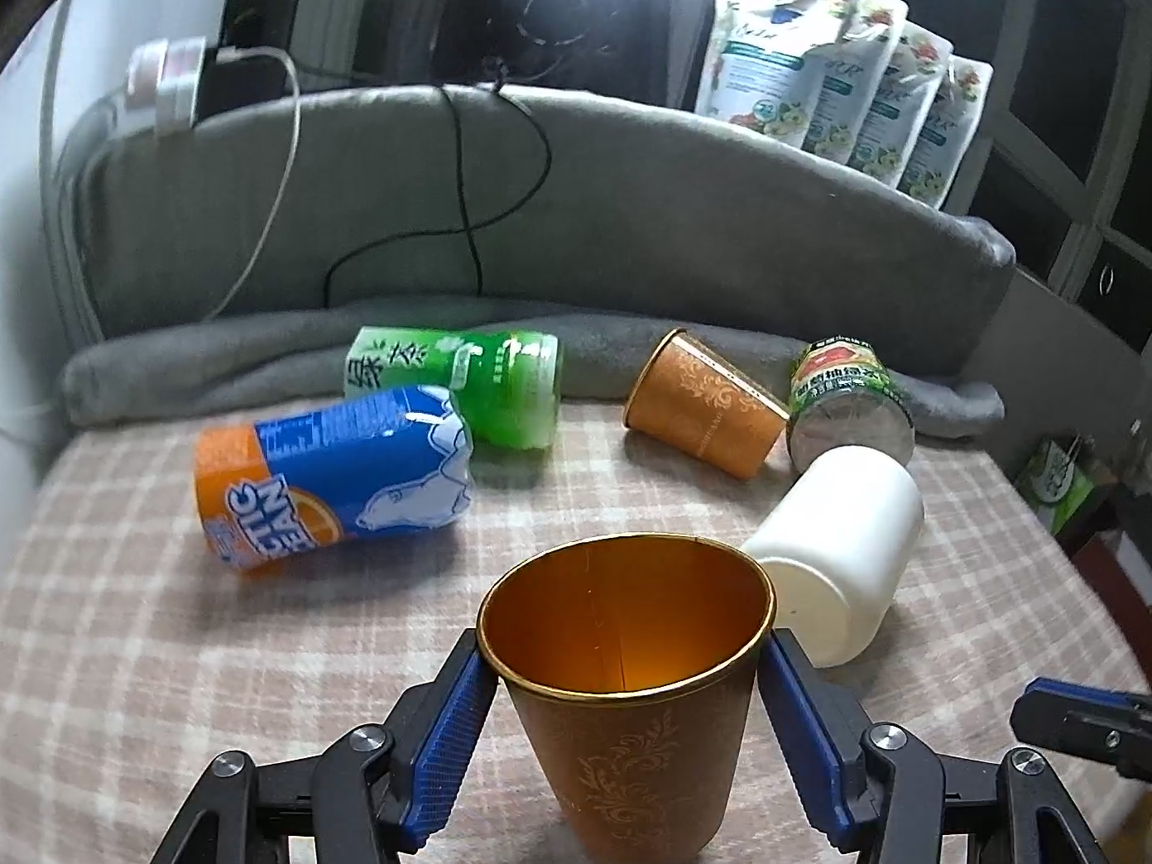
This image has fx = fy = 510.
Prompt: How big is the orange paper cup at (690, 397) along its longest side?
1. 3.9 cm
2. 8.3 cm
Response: 2.

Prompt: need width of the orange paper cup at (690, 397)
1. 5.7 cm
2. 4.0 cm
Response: 1.

